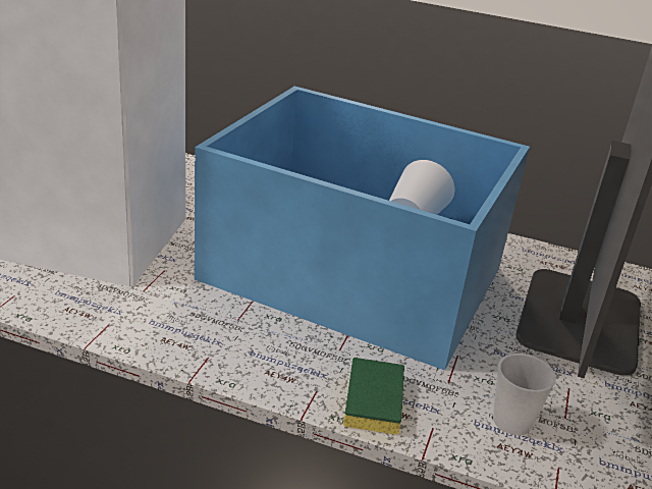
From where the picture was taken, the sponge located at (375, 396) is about 96 cm away.
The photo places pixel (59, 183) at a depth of 109 cm.
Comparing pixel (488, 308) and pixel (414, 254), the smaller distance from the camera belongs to pixel (414, 254).
